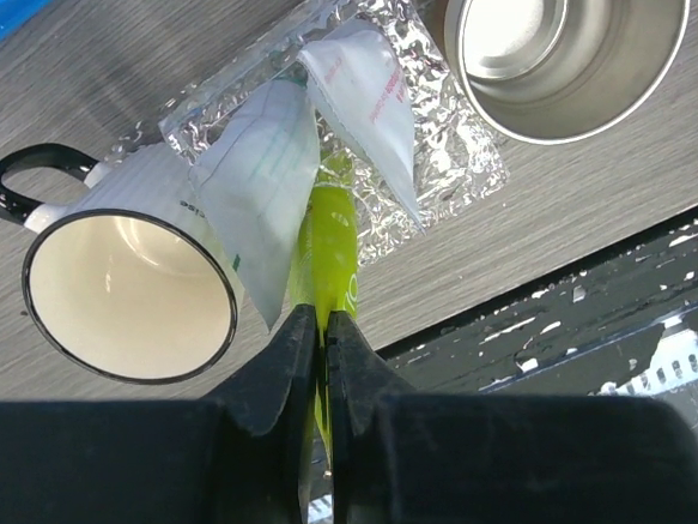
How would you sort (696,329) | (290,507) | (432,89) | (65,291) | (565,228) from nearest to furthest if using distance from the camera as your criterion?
(290,507), (432,89), (65,291), (565,228), (696,329)

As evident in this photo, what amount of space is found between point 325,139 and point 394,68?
0.144ft

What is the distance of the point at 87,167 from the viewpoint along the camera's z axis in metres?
0.247

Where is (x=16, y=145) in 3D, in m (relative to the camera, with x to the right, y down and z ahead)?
(-0.185, -0.065, 0.277)

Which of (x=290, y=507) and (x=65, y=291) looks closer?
(x=290, y=507)

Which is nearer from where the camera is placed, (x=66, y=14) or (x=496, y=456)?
(x=496, y=456)

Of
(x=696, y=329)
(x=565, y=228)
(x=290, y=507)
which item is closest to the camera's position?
(x=290, y=507)

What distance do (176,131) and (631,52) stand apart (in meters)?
0.175

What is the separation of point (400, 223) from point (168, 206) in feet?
0.306

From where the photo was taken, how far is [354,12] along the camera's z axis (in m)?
0.171

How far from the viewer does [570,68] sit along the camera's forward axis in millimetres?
229

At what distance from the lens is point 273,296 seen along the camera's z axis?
13.0 cm

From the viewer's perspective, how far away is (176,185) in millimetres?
216

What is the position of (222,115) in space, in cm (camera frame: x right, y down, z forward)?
(-4.7, -5.4, 18.7)

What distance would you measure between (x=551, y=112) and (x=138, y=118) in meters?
0.205

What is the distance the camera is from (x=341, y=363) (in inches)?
3.84

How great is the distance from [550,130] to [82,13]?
8.84 inches

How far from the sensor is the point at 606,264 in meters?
0.327

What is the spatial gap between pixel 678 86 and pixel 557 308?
145mm

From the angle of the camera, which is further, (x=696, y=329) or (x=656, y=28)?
(x=696, y=329)

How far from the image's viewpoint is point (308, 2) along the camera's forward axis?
0.189 metres

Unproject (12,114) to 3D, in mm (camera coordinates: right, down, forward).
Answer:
(-181, -79, 268)

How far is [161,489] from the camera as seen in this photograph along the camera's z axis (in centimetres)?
3.0
